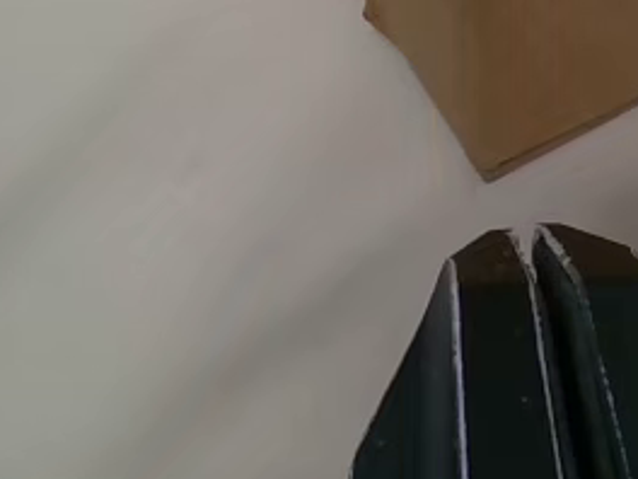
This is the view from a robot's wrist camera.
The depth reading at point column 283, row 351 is 149 millimetres.
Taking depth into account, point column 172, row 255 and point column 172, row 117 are 28 millimetres apart.
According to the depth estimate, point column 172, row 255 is 161 millimetres from the camera.
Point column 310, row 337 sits 149 millimetres from the camera.
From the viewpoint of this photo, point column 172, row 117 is 175 millimetres away.
